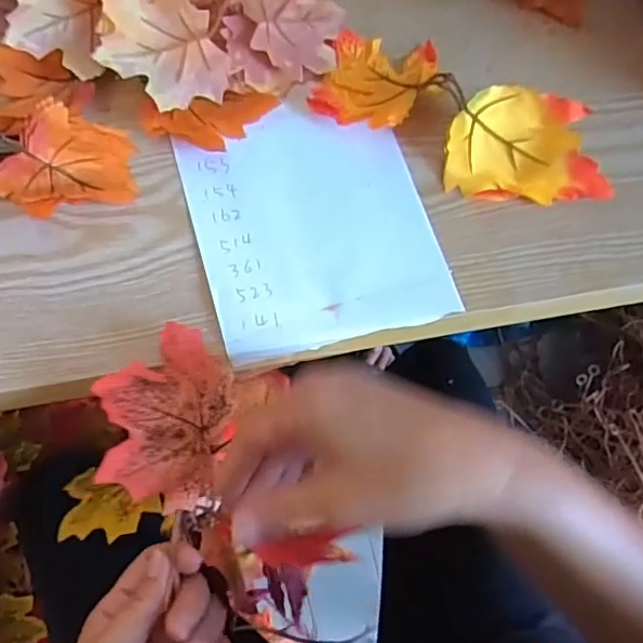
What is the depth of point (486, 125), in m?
0.354
